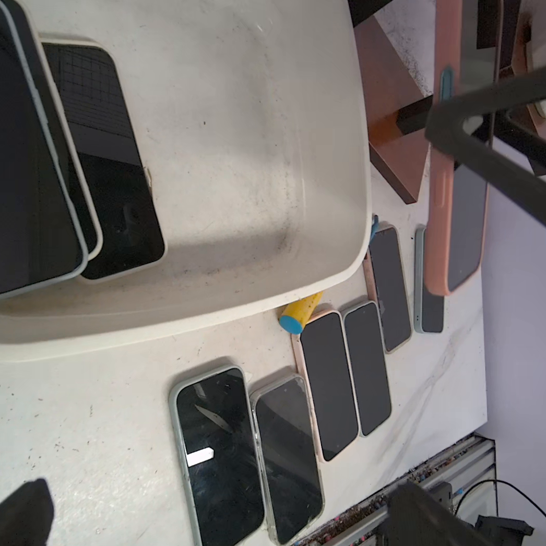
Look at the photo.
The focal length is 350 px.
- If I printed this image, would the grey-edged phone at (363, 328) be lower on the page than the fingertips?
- No.
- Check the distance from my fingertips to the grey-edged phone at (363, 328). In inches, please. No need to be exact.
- 15 inches.
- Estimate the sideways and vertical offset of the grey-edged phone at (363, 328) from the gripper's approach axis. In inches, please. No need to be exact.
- Right 7 inches, then down 5 inches.
